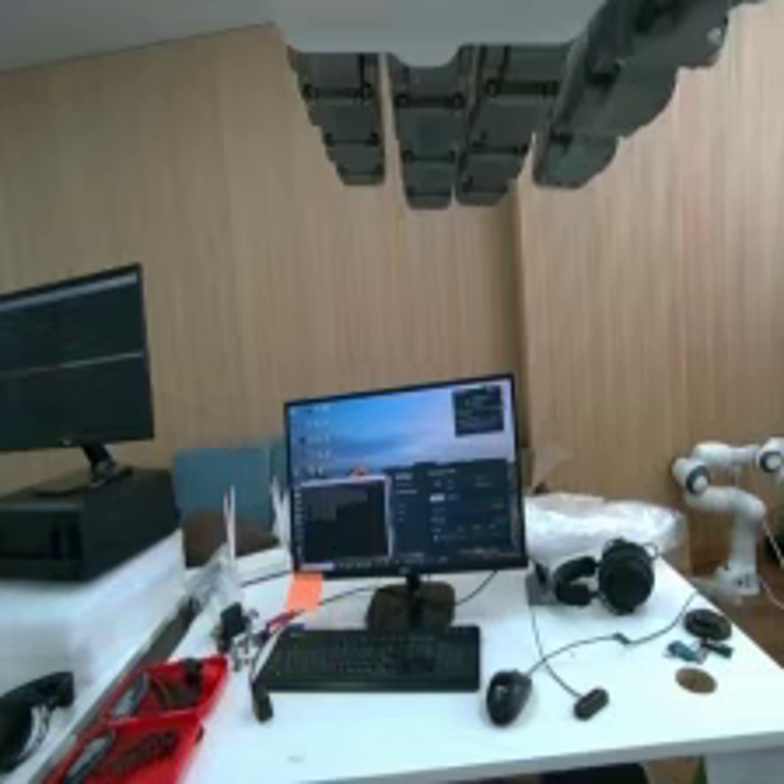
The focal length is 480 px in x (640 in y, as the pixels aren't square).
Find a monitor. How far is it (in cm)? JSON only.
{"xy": [407, 481], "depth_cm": 109.3}
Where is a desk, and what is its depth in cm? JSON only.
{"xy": [575, 719], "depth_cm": 76.9}
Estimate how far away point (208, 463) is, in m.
2.60
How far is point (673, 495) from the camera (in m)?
2.64
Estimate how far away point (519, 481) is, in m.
1.05
